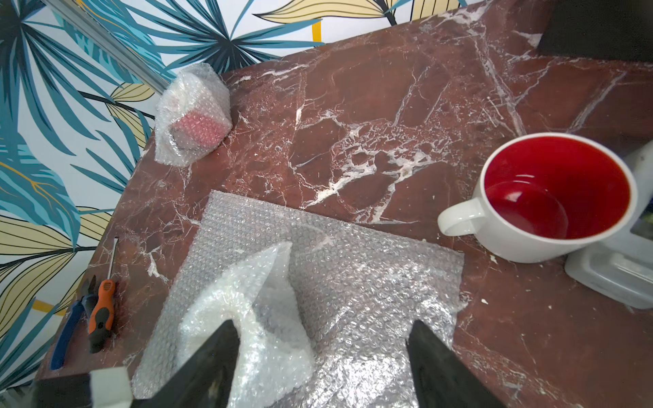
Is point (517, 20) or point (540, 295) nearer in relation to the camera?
point (540, 295)

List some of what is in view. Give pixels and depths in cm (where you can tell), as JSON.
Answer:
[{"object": "grey tape dispenser", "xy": [615, 275]}, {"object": "marble table", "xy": [389, 106], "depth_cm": 34.8}]

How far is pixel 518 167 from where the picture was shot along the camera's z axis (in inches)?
8.63

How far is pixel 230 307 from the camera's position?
0.223 m

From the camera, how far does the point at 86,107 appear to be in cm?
55.5

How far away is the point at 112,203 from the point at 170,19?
44.9 cm

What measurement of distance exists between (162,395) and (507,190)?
30.4 centimetres

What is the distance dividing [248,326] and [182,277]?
250mm

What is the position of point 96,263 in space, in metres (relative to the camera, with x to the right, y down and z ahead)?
(-0.491, 0.128, 0.501)

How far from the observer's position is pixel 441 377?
70 mm

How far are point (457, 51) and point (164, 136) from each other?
0.484 meters

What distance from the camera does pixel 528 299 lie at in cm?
21.2

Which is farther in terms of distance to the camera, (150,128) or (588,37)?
(150,128)

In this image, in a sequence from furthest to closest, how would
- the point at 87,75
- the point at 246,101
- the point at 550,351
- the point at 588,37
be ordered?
1. the point at 87,75
2. the point at 246,101
3. the point at 588,37
4. the point at 550,351

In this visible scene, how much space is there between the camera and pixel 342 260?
0.958 feet

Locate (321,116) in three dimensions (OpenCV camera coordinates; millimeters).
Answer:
(2, -135, 395)

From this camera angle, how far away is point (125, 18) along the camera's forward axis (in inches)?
20.62

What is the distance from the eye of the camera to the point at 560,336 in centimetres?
19.6
